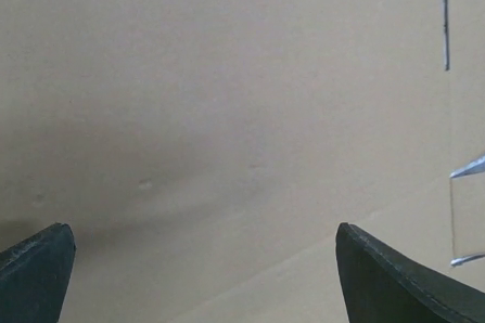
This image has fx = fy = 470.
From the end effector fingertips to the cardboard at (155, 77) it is 2.4 inches.
